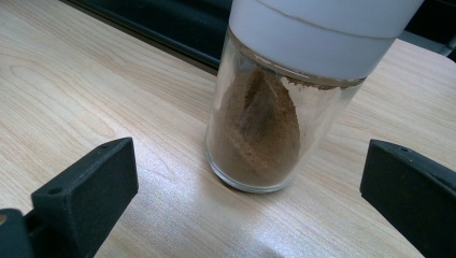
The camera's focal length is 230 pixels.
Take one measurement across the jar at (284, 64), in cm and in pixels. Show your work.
Real size: about 5.4 cm
Edge pixels: (229, 24), (343, 106)
Apparent size = sqrt((343 - 229)^2 + (106 - 24)^2) = 140 px
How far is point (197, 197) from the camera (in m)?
0.13
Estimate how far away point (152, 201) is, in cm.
12.1
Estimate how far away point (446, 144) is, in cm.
21.1
